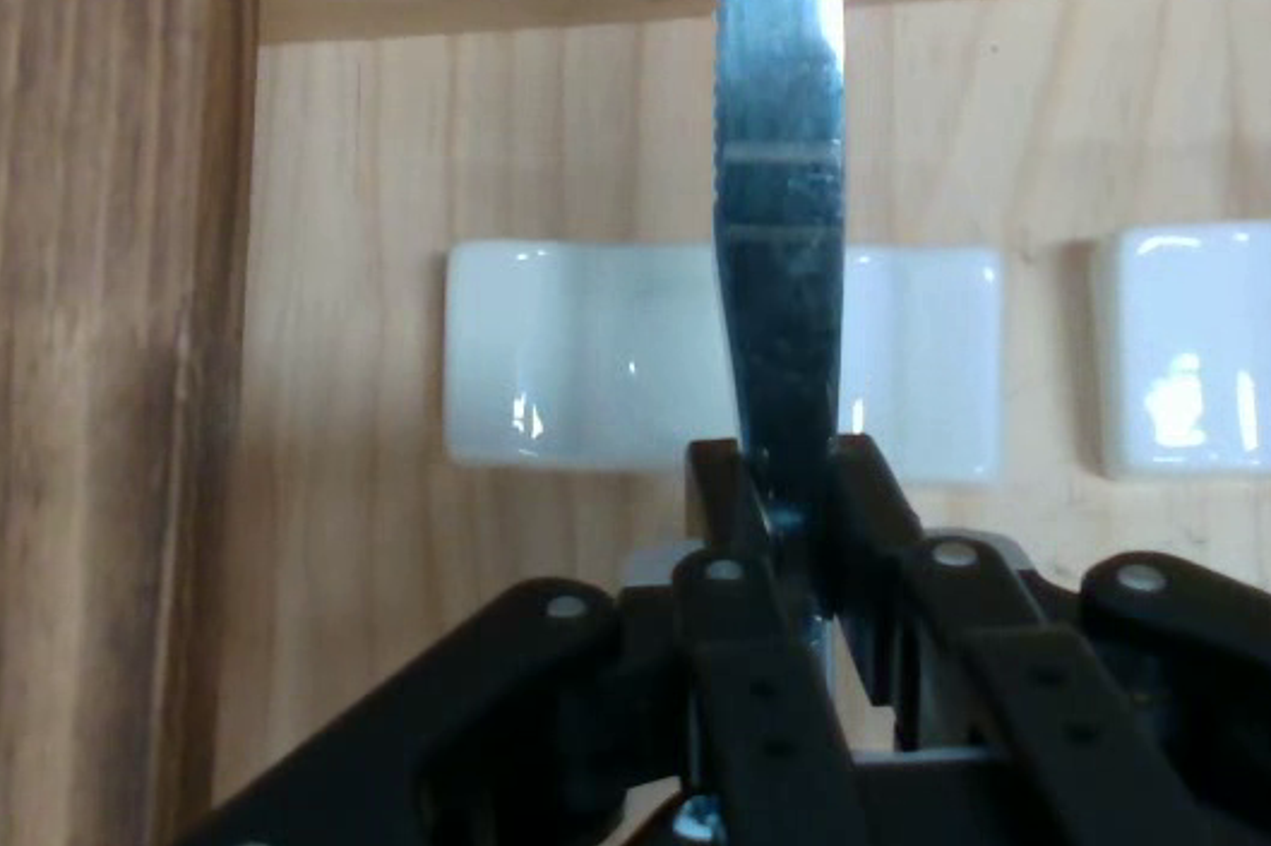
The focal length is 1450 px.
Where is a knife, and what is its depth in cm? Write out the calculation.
Position in the image: (782, 130)
Edges: (714, 147), (842, 147)
Size in the image = 842 - 714 = 128 px
Real size ≈ 1.5 cm
Depth = focal length × real size / size in the image = 1450 × 1.5 / 128 = 17.0 cm
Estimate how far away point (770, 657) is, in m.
0.12
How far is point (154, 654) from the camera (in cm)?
18.2
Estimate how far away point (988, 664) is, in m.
0.12
